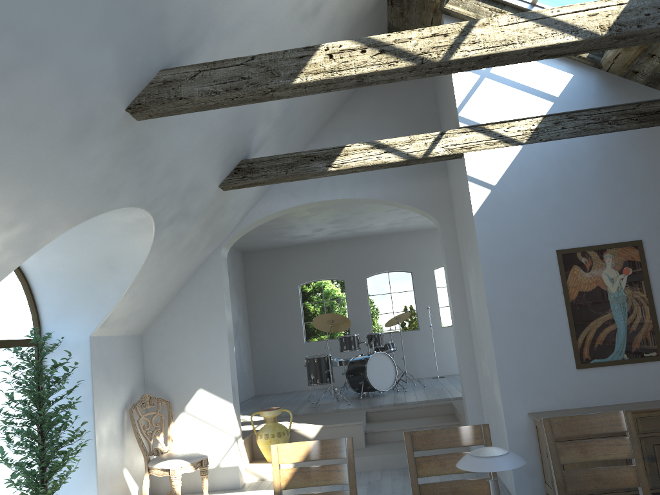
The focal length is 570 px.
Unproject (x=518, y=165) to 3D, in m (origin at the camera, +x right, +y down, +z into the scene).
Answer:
(1.73, -0.75, 5.23)

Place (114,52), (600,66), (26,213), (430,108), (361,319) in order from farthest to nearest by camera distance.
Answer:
(361,319) > (430,108) > (600,66) > (26,213) > (114,52)

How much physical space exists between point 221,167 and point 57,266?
182 cm

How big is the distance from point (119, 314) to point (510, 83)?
14.5ft

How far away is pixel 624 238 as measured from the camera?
5053 mm

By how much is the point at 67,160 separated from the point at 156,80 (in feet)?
2.41

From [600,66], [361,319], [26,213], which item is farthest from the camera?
[361,319]

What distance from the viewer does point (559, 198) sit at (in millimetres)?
5156

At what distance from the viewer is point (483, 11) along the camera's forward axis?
5360mm

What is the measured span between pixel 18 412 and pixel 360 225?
258 inches

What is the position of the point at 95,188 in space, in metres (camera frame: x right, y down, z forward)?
(-1.60, -0.40, 3.90)

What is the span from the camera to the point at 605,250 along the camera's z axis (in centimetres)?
505

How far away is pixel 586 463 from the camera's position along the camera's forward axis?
4522 mm

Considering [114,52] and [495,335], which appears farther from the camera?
[495,335]

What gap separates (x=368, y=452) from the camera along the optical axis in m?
6.68

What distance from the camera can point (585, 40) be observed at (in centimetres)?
334

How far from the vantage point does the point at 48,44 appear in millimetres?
2759

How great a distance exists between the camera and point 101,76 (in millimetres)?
3203

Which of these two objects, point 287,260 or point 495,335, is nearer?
point 495,335

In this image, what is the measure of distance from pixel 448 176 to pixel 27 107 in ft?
15.3

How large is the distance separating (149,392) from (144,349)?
1.64 feet

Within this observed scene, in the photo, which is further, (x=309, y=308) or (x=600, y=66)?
(x=309, y=308)

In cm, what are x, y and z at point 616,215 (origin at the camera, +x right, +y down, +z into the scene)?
(255, -28, 508)
